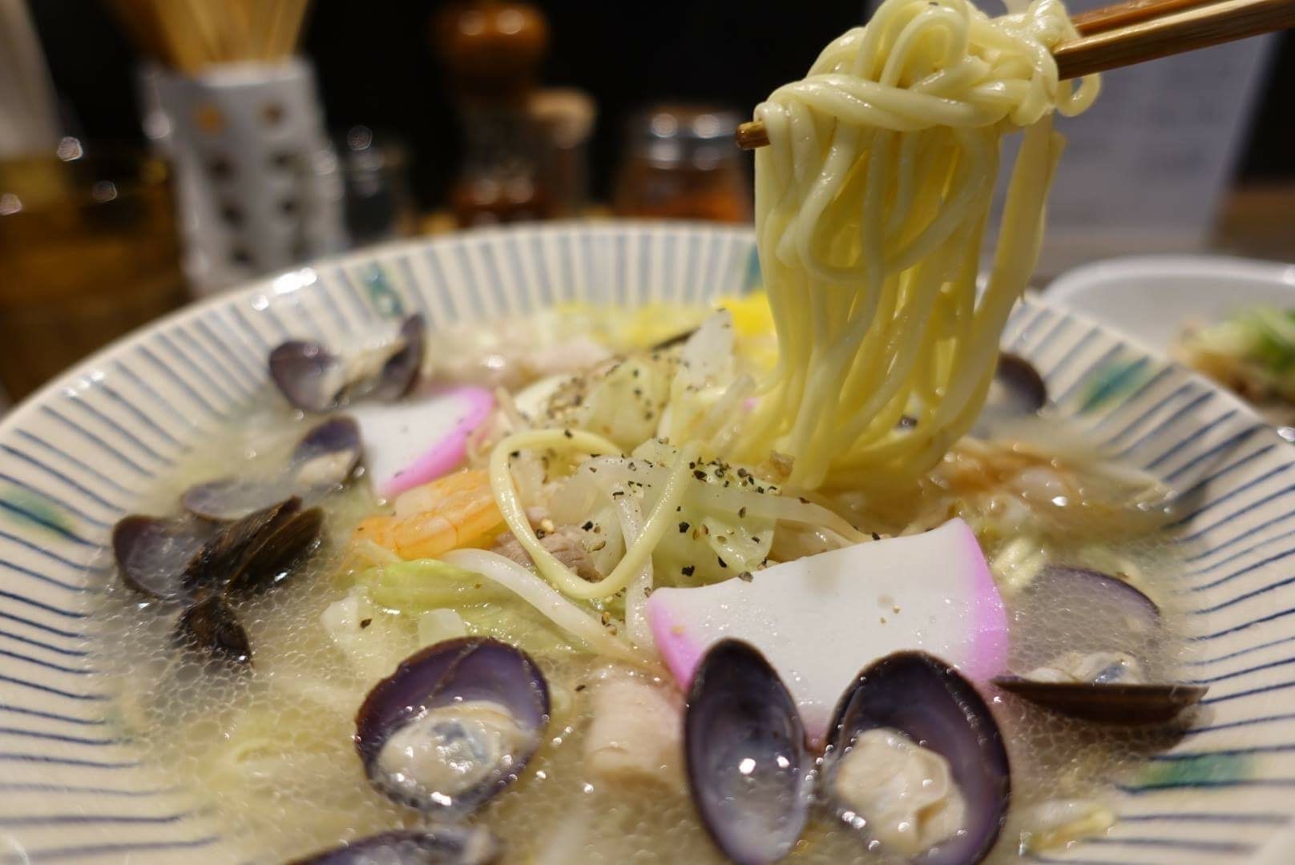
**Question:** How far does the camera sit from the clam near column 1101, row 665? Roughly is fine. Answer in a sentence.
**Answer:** Relative to the camera, the clam near column 1101, row 665 sits at a depth of 19 cm.

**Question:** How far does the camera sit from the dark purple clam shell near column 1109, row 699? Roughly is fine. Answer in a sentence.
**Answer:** Relative to the camera, the dark purple clam shell near column 1109, row 699 sits at a depth of 18 cm.

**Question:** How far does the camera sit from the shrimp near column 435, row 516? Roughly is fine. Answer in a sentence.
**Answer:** Relative to the camera, the shrimp near column 435, row 516 sits at a depth of 22 cm.

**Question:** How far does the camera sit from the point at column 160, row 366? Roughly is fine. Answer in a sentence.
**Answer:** Relative to the camera, the point at column 160, row 366 sits at a depth of 26 cm.

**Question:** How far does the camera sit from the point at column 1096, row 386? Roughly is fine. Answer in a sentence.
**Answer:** Relative to the camera, the point at column 1096, row 386 sits at a depth of 27 cm.

